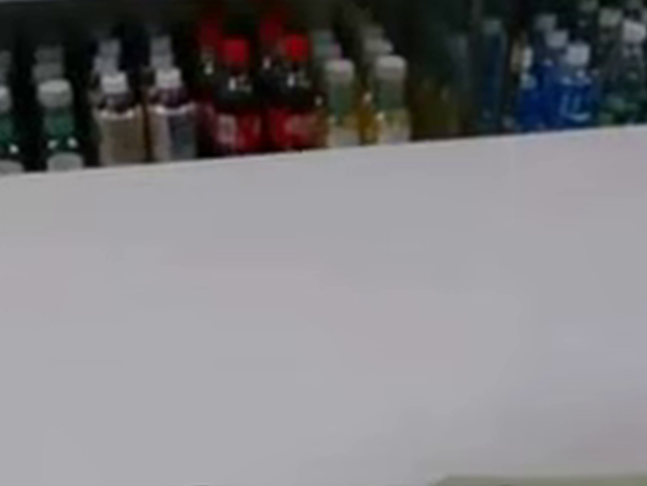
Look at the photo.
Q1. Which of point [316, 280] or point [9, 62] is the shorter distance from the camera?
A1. point [316, 280]

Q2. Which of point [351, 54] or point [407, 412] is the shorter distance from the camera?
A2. point [407, 412]

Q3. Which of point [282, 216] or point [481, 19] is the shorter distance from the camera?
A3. point [282, 216]

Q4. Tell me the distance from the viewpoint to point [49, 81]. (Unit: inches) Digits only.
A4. 43

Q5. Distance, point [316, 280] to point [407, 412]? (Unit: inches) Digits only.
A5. 3

